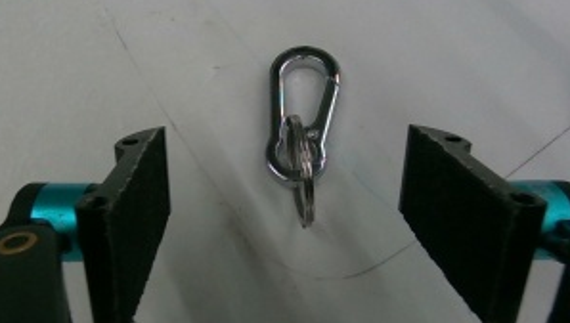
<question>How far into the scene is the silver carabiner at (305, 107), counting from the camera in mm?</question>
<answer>134 millimeters.</answer>
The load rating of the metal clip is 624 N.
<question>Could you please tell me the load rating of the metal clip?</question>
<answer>624 N</answer>
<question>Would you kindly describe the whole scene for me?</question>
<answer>A shiny silver carabiner with a metal ring attached lies on a pale surface with some thin dark lines on it. A black gripper jaw with a teal part behind it appears on either side of the view.</answer>
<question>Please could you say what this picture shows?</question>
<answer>The picture shows a silver carabiner clip with a ring on a light surface, seen between two black gripper jaws.</answer>
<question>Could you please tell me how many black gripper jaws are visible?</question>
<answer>Two gripper jaws</answer>
